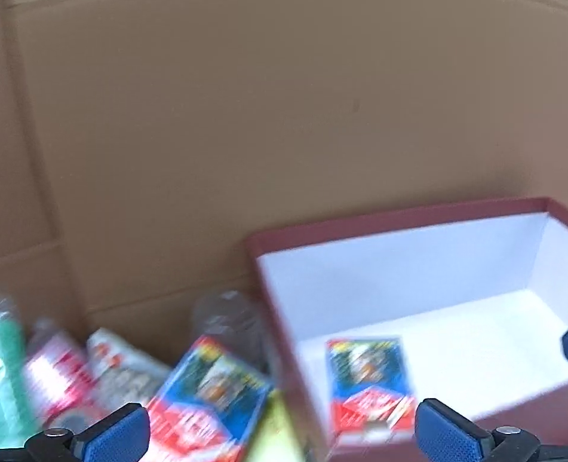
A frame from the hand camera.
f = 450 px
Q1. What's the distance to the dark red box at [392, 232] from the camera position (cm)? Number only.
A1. 36.5

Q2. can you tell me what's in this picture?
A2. a blurry view of a dark red box with a white inside holding a small colorful packet, with more packets and a bottle-like item piled to its left in front of brown cardboard.

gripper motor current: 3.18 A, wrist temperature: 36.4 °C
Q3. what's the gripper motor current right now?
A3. the gripper motor current is 3.18 A.

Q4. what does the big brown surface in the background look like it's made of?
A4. cardboard, it seems

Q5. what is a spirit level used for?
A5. it's used to check whether a surface is perfectly horizontal or vertical.

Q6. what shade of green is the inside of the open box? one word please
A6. white

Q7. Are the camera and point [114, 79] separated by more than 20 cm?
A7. yes

